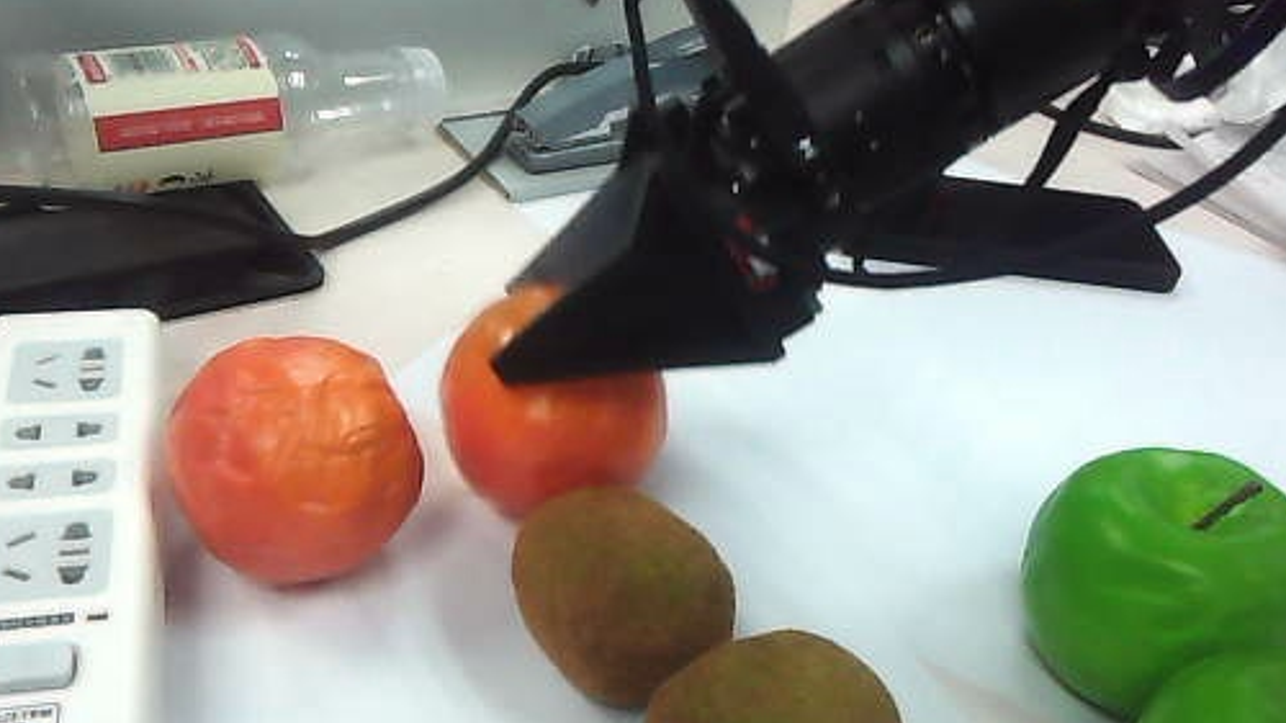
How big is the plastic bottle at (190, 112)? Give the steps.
Actual size ≈ 19.9 cm
Edge pixels: (16, 131), (443, 87)
Apparent size = sqrt((443 - 16)^2 + (131 - 87)^2) = 429 px
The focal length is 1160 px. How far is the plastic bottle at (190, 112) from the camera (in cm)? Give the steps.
Depth = focal length * actual size / apparent size = 1160 * 19.9 / 429 = 53.8 cm
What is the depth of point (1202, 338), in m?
0.540
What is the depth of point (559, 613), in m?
0.326
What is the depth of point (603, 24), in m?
0.673
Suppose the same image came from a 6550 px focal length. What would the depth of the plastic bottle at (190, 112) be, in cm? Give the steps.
Depth = focal length * actual size / apparent size = 6550 * 19.9 / 429 = 303.8 cm
